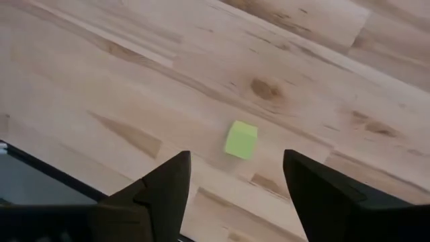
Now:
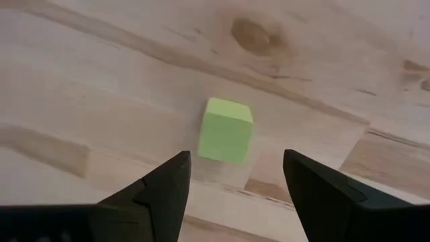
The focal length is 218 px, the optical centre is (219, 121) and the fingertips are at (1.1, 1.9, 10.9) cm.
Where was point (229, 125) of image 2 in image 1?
[243, 136]
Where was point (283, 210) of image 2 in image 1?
[279, 201]
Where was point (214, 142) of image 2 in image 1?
[233, 144]
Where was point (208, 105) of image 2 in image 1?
[234, 124]
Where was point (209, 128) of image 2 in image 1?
[231, 138]
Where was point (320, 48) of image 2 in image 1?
[302, 99]
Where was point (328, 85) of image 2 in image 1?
[307, 120]
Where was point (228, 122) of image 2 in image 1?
[242, 134]
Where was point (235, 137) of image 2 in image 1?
[245, 143]
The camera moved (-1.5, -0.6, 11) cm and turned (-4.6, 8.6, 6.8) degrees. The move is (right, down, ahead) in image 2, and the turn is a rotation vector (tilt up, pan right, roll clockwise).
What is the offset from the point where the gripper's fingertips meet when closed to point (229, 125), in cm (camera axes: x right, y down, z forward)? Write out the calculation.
In image 1: (243, 136)
Lens distortion: small
With the camera's turn undone = (243, 136) rotated by (4.6, -8.6, -6.8) degrees = (211, 117)
Parallax in x = 211 - 229 = -18 px
Pixels from centre = 211 - 219 = -8 px
Depth = (focal length × move right - pixels from centre × move ahead) / parallax = (218 × (-1.5) - (-8) × 11) / (-18) = (-327 - (-88)) / (-18) = -239 / (-18) = 13.3 cm
Right of the camera = (x - centre x) × depth / focal length = (229 - 219) × 13.3 / 218 = 0.6 cm
Down from the camera = (y - centre y) × depth / focal length = (125 - 121) × 13.3 / 218 = 0.2 cm
Offset = (right, down, depth) - fingertips = (0.6, 0.2, 13.3) - (1.1, 1.9, 10.9) = (-0.5, -1.7, 2.4) cm
Is that point where the fingertips would close? no
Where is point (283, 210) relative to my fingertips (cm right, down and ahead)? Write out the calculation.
In image 1: (279, 201)
Lens distortion: small
With the camera's turn undone = (279, 201) rotated by (4.6, -8.6, -6.8) degrees = (251, 174)
Parallax in y = 174 - 210 = -36 px
Pixels from centre = 174 - 121 = 53 px
Depth = (focal length × move down - pixels from centre × move ahead) / parallax = (218 × (-0.6) - 53 × 11) / (-36) = (-130.8 - 583) / (-36) = -713.8 / (-36) = 19.8 cm
Right of the camera = (x - centre x) × depth / focal length = (283 - 219) × 19.8 / 218 = 5.8 cm
Down from the camera = (y - centre y) × depth / focal length = (210 - 121) × 19.8 / 218 = 8.1 cm
Offset = (right, down, depth) - fingertips = (5.8, 8.1, 19.8) - (1.1, 1.9, 10.9) = (4.7, 6.2, 8.9) cm
Is that point where the fingertips would close? no
